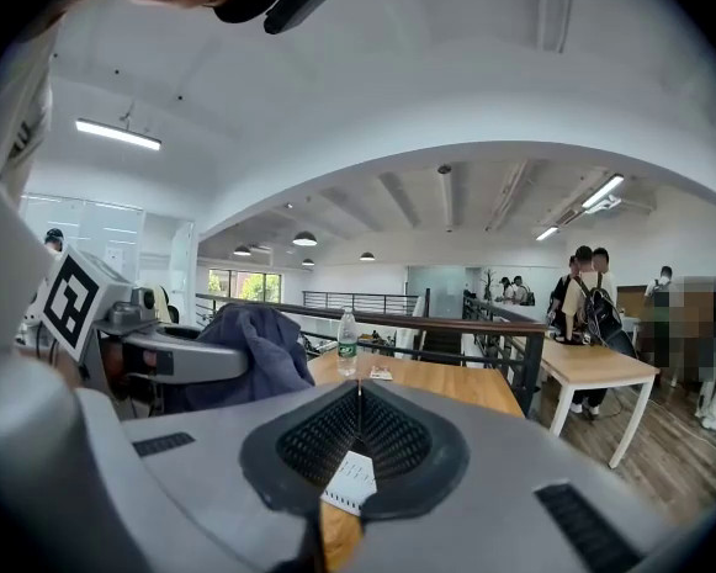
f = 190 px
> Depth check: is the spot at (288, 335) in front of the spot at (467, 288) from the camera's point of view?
Yep
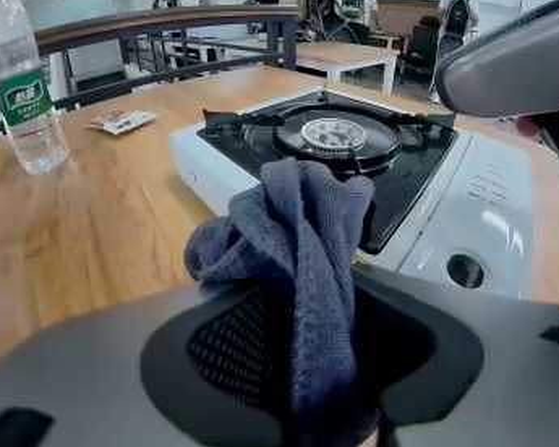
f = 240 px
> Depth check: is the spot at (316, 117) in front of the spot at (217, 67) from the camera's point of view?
Yep
